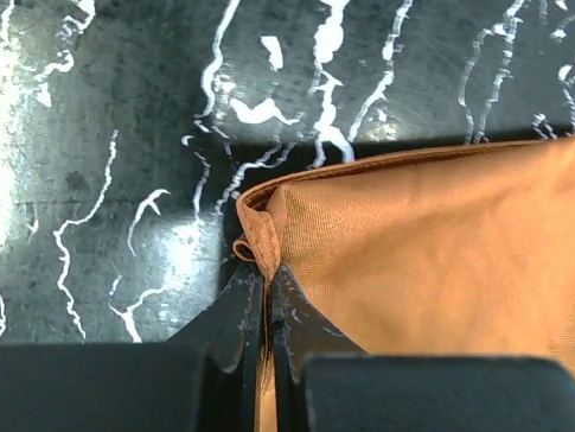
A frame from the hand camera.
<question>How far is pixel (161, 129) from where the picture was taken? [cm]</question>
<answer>15.3 centimeters.</answer>
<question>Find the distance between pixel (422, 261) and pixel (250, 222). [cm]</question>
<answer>It's about 9.0 centimeters.</answer>
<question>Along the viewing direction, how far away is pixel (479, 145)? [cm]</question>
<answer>It's 18.9 centimeters away.</answer>
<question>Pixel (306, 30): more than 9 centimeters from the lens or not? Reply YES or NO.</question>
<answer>YES</answer>
